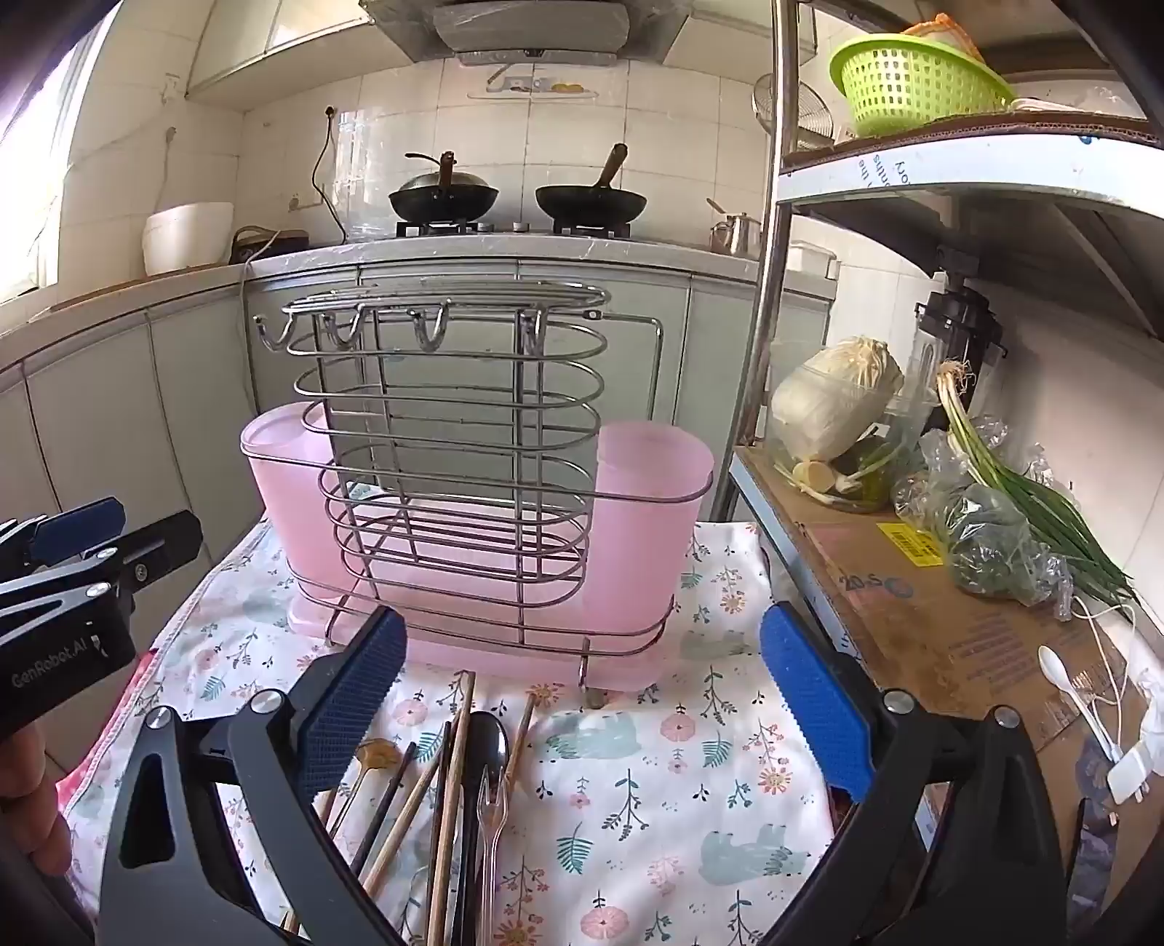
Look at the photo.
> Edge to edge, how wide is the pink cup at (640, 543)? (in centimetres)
roughly 5 centimetres
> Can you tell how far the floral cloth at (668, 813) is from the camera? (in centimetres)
roughly 20 centimetres
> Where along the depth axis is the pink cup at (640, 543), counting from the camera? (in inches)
roughly 8 inches
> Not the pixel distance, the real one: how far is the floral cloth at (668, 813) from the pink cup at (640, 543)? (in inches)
roughly 6 inches
